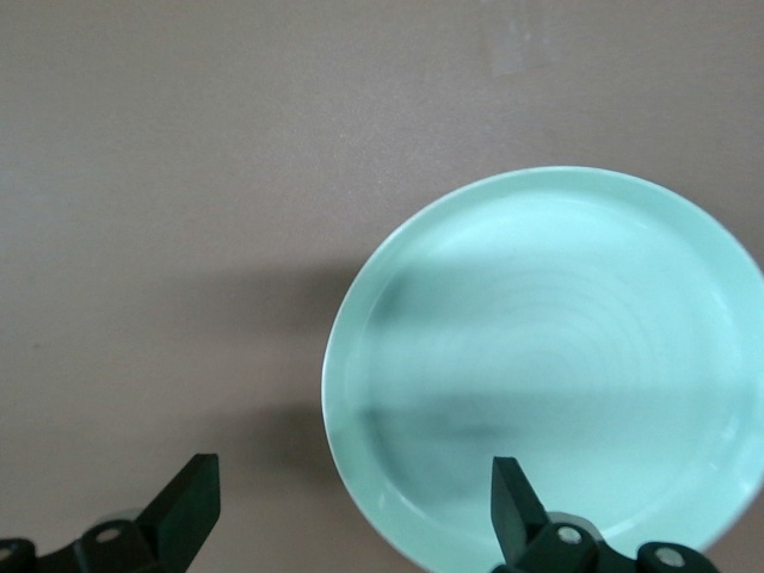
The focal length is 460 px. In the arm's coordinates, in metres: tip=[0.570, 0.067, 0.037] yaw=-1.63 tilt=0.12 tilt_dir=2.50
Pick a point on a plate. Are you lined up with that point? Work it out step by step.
Plate: at (561, 319)
Spot straight below the gripper: (368, 415)
Offset right in the image ~ 0.082 m
Offset up in the image ~ 0.042 m
Image right, in the arm's axes = (cos(yaw), sin(yaw)) = (cos(-1.63), sin(-1.63)) = (-0.059, -0.998)
Image up, in the arm's axes = (-sin(yaw), cos(yaw)) = (0.998, -0.059)
Move = offset right * image right + offset up * image up = 0.082 * (-0.059, -0.998) + 0.042 * (0.998, -0.059) = (0.037, -0.084) m
Target = tip + move = (0.570, 0.067) + (0.037, -0.084) = (0.607, -0.017) m
Distance to move = sqrt(0.037**2 + (-0.084)**2) = 0.092 m
Lined up (within 0.02 m)? 0.092 >= 0.02, so no
